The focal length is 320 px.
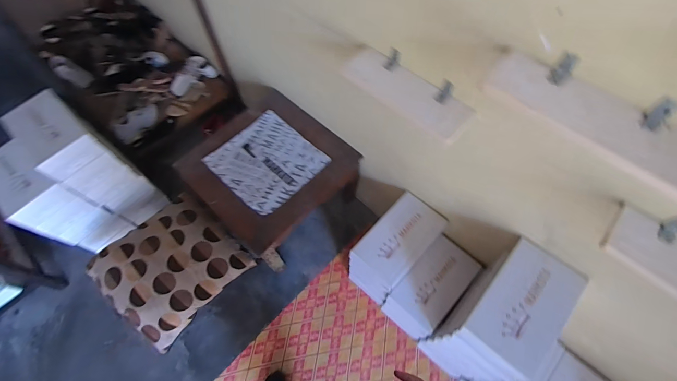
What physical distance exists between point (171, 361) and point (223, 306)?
0.817 ft

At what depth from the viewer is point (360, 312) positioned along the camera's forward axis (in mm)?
1253

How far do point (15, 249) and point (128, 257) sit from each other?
51.6 cm

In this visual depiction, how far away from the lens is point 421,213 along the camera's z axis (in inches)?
40.15

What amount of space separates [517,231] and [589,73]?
1.486 feet

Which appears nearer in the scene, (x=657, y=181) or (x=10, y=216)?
(x=657, y=181)

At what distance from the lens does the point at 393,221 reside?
1015 millimetres

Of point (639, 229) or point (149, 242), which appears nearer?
point (639, 229)

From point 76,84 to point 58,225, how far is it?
34.63 inches

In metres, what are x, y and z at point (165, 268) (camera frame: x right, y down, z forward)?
(-0.565, 0.254, 1.031)

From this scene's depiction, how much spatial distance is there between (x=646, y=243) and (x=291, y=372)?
1.09m

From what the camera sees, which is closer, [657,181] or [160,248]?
[657,181]

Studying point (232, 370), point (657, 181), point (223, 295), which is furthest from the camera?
point (223, 295)

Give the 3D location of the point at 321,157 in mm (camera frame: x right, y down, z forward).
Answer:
(-61, -117, 1135)

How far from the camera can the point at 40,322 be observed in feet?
3.86

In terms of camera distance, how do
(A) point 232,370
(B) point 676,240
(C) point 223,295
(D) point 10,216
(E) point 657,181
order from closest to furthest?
(E) point 657,181 → (B) point 676,240 → (D) point 10,216 → (A) point 232,370 → (C) point 223,295

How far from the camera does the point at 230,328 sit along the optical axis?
1.24 metres

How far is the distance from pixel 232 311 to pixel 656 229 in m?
1.28

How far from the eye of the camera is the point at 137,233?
1.10 meters

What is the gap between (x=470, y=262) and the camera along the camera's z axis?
3.365ft

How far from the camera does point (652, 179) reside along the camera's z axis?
41.2cm

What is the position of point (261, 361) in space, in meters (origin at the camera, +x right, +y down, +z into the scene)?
(-0.284, 0.630, 1.166)

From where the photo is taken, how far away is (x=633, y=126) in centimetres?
43.5
